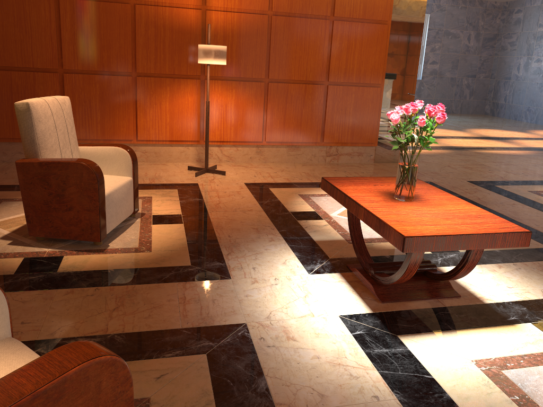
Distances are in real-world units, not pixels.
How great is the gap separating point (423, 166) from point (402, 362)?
4.78 metres

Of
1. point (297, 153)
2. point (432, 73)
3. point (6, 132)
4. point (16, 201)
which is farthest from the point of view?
point (432, 73)

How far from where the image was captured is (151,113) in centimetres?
568

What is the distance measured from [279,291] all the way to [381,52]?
4.38 meters

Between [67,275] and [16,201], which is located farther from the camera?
[16,201]

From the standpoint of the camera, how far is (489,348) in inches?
90.6

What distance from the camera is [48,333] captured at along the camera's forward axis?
223 centimetres

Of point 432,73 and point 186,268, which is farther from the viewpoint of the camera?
point 432,73

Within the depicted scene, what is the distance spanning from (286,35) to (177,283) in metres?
3.96

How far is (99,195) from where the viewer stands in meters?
3.14

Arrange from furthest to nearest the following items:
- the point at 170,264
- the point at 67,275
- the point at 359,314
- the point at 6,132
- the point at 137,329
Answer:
the point at 6,132 → the point at 170,264 → the point at 67,275 → the point at 359,314 → the point at 137,329

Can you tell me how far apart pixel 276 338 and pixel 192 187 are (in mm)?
2783

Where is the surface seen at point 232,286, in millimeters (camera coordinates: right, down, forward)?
(-230, 605, 2778)

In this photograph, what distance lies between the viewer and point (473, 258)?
2554 millimetres

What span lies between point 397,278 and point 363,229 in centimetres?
132

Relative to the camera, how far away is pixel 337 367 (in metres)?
2.09

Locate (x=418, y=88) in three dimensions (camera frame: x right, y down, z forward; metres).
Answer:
(4.58, -3.00, 14.61)

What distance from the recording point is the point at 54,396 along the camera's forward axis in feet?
3.41

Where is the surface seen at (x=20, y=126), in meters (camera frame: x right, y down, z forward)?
(-1.68, -0.39, 3.15)

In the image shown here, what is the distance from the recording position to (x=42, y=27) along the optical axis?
17.0 feet

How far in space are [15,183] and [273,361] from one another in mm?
3693

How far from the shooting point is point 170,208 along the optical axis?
4.15 meters

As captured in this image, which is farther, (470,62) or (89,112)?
(470,62)
